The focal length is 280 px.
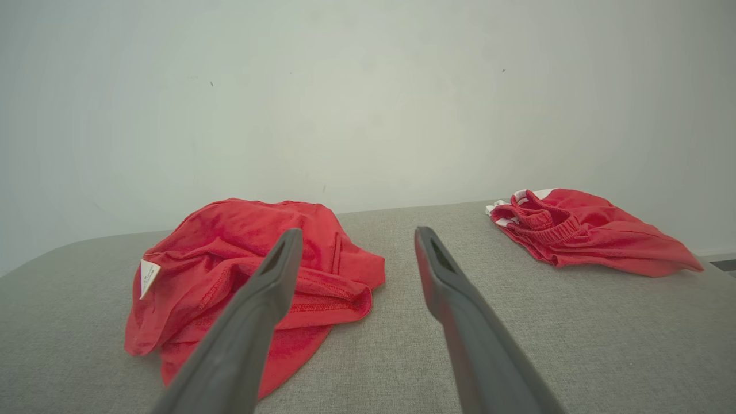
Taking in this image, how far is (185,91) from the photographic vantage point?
56.2cm

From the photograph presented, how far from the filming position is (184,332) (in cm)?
20.5

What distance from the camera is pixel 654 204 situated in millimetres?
616

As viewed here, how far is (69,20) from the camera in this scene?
512 millimetres

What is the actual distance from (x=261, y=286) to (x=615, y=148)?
76.5 centimetres

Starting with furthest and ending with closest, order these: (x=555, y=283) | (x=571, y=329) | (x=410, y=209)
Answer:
(x=410, y=209)
(x=555, y=283)
(x=571, y=329)

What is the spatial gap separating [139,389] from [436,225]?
36.4 cm

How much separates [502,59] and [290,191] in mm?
506

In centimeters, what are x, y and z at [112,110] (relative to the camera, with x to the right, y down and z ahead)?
(-55.3, -25.6, 58.2)

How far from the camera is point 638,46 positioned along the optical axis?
19.46 inches

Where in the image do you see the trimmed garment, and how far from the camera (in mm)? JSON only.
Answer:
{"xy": [581, 233], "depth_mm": 284}

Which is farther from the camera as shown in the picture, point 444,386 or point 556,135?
point 556,135

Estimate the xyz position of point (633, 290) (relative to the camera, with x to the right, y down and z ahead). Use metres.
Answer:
(0.255, 0.059, 0.256)

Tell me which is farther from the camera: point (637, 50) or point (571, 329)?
point (637, 50)

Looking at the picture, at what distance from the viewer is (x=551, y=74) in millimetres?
522

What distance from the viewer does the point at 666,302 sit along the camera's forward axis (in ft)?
0.79

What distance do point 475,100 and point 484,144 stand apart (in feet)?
0.29

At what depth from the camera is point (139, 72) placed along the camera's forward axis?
550 mm
